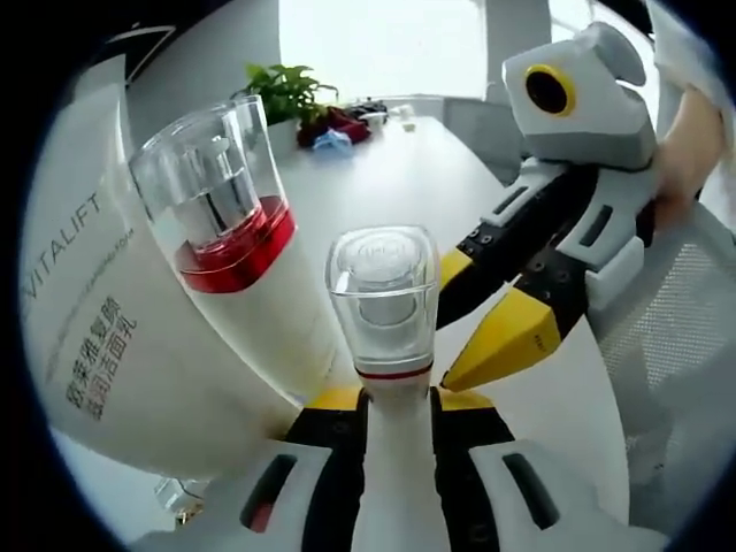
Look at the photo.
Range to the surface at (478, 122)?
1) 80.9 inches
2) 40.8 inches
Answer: 2
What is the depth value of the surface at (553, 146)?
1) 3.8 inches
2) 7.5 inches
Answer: 1
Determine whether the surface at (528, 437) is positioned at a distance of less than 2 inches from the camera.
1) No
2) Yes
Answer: 1
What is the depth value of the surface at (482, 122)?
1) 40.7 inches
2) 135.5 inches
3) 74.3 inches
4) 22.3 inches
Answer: 1
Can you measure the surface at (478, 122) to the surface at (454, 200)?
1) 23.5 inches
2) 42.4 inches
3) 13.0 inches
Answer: 2
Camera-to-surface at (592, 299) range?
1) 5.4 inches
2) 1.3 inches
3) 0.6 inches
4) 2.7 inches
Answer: 4
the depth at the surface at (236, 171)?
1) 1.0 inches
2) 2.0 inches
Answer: 2
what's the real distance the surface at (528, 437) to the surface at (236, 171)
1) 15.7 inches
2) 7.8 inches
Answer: 2
